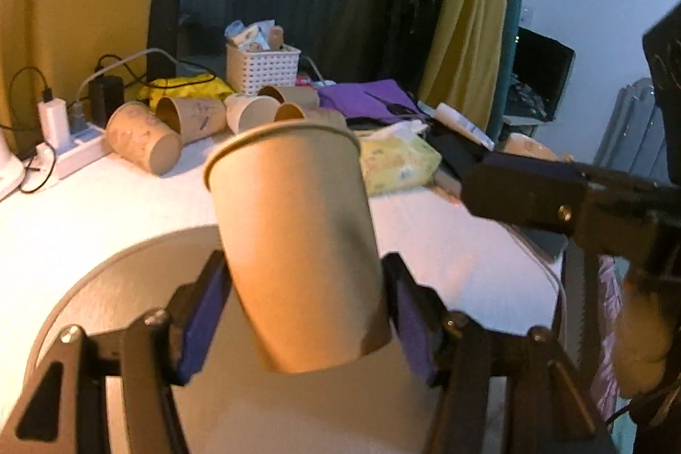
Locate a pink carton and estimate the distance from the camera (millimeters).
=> No pink carton visible.
So how far away from us is the paper cup at pixel (300, 238) in this picture? (Unit: millimeters) Leave out the unit.
=> 91
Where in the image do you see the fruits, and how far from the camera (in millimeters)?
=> Not in this picture.
Can the camera see the tabletop right now?
=> Yes.
